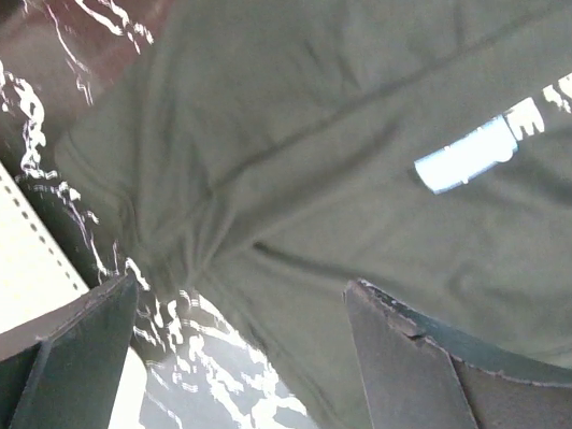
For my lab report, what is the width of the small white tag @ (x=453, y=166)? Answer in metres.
0.021
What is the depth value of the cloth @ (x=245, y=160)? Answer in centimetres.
26.0
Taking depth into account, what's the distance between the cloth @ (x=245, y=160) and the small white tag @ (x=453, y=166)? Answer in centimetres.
11.8
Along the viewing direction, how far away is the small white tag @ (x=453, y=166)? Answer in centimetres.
22.8
